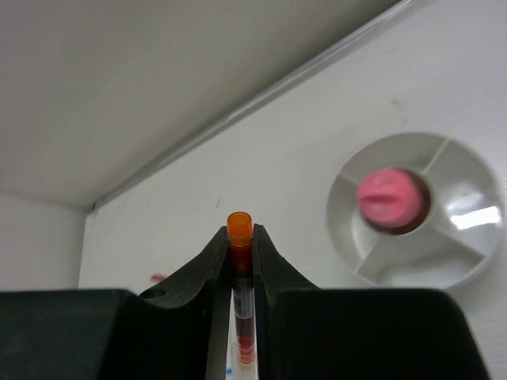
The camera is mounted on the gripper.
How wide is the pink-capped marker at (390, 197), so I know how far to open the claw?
roughly 4.4 cm
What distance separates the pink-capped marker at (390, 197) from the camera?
roughly 22.8 cm
